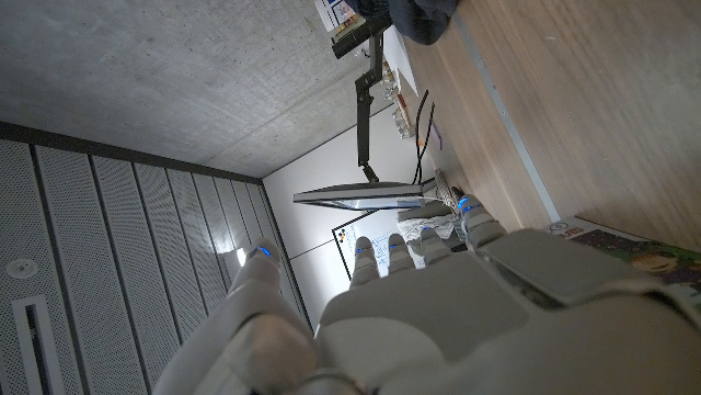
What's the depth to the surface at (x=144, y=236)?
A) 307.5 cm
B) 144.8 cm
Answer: B
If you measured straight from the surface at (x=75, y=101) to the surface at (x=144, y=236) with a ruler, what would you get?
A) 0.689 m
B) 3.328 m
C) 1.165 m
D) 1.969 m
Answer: A
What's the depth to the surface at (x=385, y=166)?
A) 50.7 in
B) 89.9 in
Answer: B
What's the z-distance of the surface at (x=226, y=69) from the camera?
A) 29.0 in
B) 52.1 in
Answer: B
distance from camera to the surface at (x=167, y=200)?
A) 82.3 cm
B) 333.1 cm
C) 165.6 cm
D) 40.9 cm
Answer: C
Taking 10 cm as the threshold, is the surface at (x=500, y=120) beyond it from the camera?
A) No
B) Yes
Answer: B
